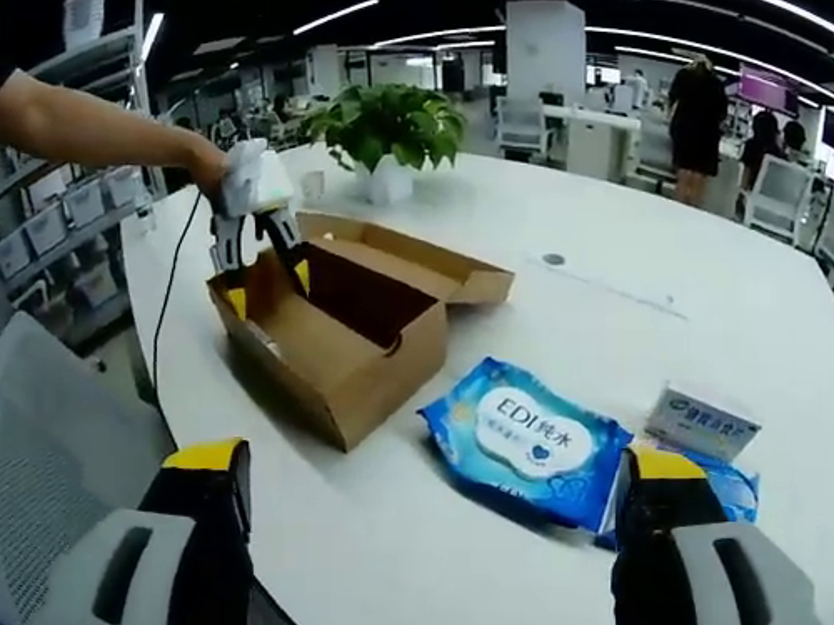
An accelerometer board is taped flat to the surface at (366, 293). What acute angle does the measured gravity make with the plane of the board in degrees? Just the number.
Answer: 8
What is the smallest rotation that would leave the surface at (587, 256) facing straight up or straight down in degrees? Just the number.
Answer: 0
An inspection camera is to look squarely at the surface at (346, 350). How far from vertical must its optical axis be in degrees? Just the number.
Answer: 1
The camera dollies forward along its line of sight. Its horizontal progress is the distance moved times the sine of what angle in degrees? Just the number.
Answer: 53
